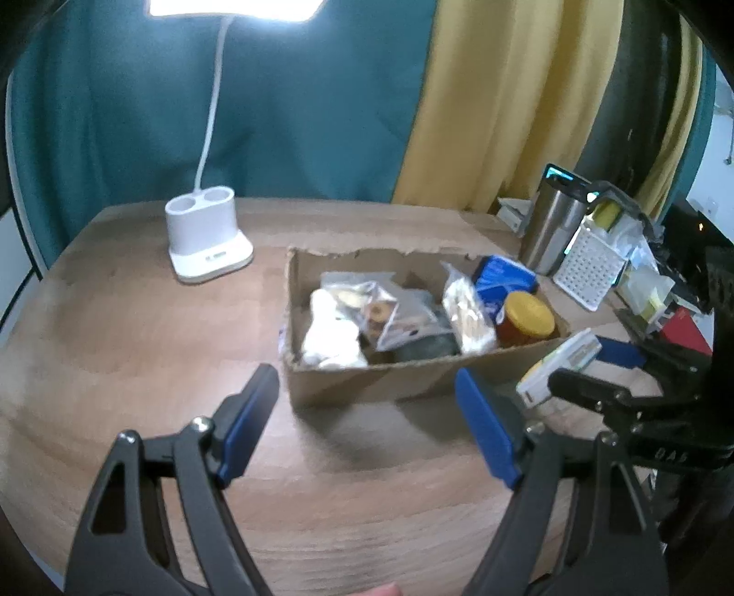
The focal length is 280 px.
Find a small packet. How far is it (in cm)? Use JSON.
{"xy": [475, 333], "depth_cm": 20.2}
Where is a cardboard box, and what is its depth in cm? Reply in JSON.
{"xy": [416, 270], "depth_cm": 27.8}
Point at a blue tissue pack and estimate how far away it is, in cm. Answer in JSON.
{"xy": [500, 276], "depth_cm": 27.3}
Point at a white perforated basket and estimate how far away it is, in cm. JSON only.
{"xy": [592, 266], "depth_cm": 33.3}
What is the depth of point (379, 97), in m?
0.363
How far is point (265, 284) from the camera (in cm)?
29.9
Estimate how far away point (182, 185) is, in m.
0.400
